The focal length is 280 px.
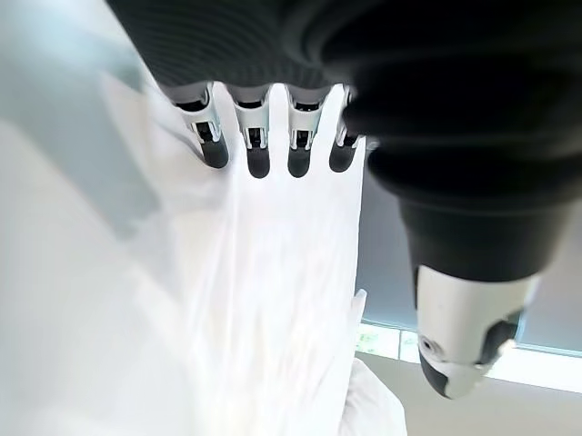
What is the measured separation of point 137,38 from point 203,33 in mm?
19

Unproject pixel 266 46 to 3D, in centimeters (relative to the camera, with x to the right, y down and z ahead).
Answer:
(-0.6, -4.0, 6.1)

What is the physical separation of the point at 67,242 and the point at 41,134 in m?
0.043

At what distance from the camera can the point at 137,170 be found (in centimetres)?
14.3

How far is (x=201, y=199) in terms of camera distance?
0.189 meters

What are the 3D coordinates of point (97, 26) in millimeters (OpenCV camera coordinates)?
(-82, -85, 116)

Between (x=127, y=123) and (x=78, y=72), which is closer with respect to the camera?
(x=78, y=72)

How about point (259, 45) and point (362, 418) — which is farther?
point (362, 418)

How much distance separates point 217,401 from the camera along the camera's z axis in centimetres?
23.7

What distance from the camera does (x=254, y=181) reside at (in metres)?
0.248

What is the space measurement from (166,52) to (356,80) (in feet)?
0.151

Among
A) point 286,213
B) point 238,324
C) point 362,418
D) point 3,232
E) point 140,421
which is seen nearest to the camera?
point 3,232

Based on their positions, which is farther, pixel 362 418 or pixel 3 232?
pixel 362 418

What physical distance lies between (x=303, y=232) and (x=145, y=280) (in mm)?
260

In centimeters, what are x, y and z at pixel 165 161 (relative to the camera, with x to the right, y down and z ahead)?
(-7.3, -4.0, 15.7)

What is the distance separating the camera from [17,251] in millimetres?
104

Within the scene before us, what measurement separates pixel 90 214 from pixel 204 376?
0.151 metres

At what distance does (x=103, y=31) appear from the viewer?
118 millimetres

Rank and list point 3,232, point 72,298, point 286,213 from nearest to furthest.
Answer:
point 3,232
point 72,298
point 286,213

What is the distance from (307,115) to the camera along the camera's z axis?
129 millimetres

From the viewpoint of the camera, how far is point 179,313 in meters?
0.184

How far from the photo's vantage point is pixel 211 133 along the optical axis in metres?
0.139

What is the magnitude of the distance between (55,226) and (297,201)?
10.52 inches
